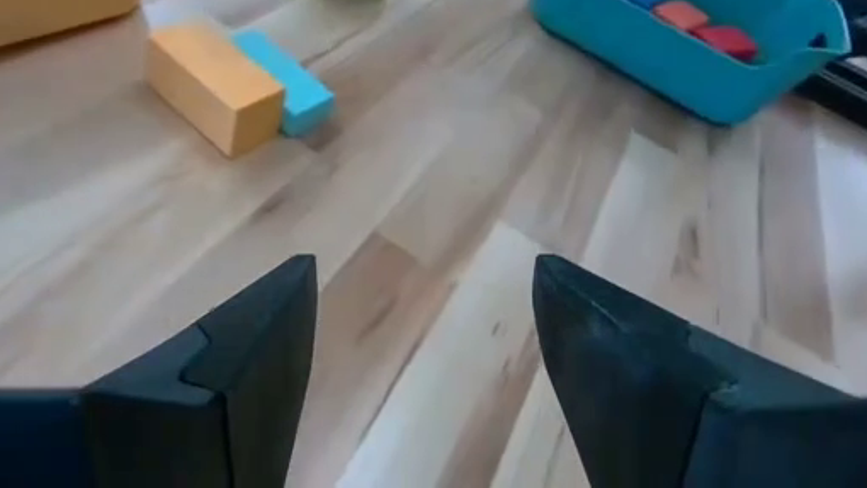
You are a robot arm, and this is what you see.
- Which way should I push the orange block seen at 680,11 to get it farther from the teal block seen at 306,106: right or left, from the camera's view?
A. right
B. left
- A.
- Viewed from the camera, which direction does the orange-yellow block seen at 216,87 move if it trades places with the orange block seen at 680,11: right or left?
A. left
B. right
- B.
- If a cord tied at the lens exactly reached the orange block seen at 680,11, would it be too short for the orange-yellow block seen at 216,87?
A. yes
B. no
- B.
